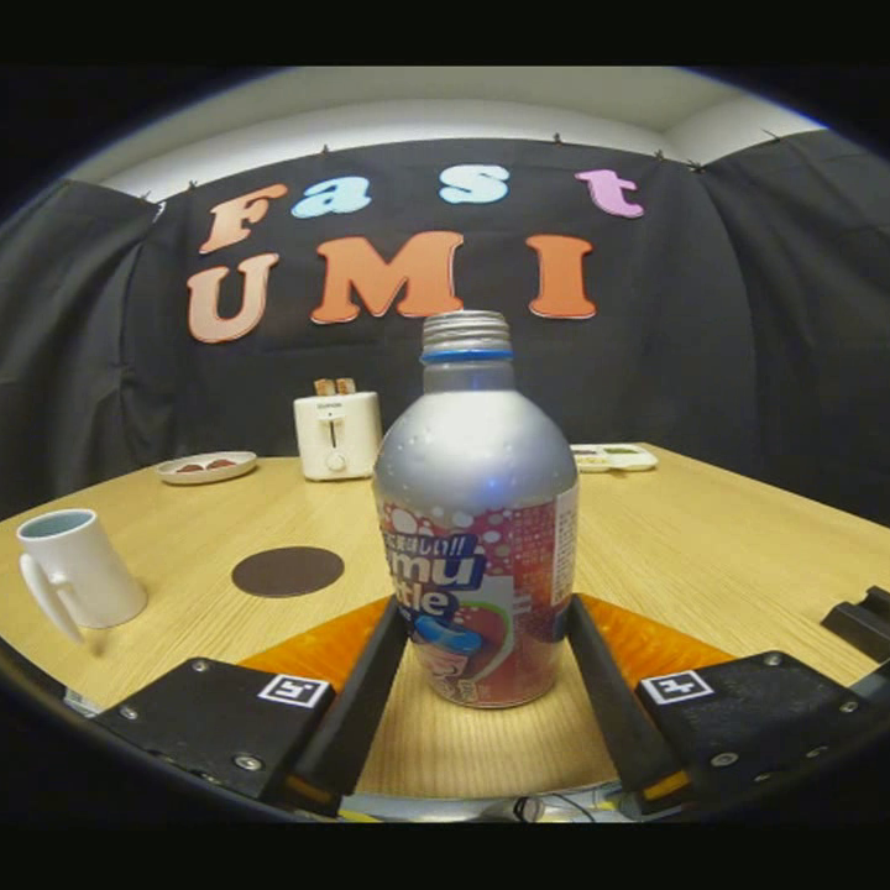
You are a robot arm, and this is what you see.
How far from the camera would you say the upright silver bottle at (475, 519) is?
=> About 11 centimetres.
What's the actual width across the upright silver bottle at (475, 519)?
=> About 6 centimetres.
